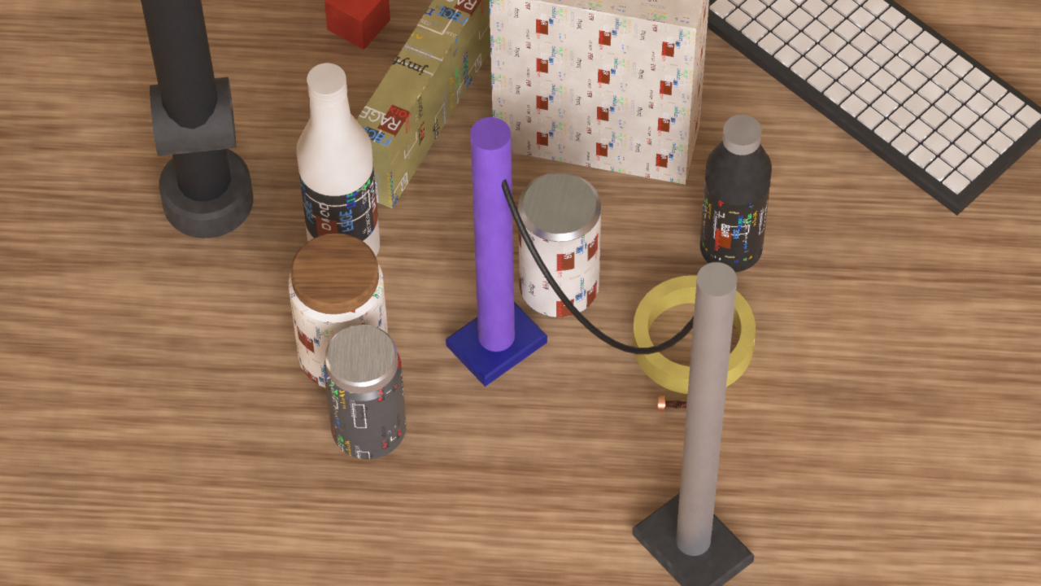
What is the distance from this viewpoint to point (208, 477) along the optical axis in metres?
2.32

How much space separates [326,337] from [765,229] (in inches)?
15.74

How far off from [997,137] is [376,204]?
529 millimetres

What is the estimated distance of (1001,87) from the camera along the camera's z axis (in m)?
2.50

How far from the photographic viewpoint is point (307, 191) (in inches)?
92.08

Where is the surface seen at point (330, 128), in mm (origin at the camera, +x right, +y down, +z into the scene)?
(-148, -128, 2272)

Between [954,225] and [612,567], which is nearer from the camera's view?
[612,567]

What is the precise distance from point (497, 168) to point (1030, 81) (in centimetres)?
60.1

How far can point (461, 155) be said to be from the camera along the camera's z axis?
8.154 ft

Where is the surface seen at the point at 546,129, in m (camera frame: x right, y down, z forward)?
(0.022, -0.138, 2.444)

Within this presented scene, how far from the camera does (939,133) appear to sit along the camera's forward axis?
97.50 inches

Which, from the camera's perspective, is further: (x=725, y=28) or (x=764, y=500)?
(x=725, y=28)

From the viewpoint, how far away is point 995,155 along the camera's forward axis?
2460mm

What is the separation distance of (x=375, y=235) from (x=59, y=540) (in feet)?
1.19

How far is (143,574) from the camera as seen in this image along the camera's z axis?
2.27 meters

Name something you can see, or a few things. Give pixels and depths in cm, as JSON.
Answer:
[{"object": "bottle", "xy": [336, 163], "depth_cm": 229.7}, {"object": "can", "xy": [560, 242], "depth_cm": 229.8}]

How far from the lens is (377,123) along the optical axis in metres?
2.39

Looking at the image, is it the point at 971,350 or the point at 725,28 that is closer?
the point at 971,350
